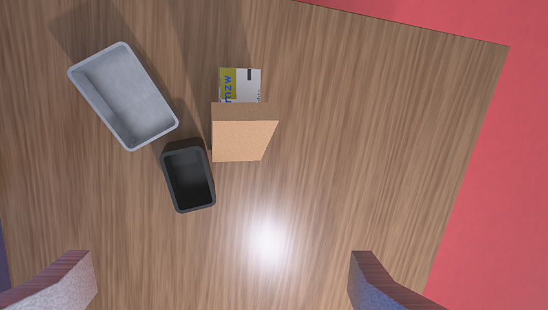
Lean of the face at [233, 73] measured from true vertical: 90 deg
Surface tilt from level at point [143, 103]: 0 deg
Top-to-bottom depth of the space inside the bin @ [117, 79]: 0.040 m
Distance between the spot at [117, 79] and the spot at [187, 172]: 0.176 m
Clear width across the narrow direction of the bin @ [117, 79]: 0.077 m
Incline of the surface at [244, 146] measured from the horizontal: 51 deg
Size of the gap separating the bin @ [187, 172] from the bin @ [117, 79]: 0.021 m
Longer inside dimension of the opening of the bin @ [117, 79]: 0.121 m
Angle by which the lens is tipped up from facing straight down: 23 deg
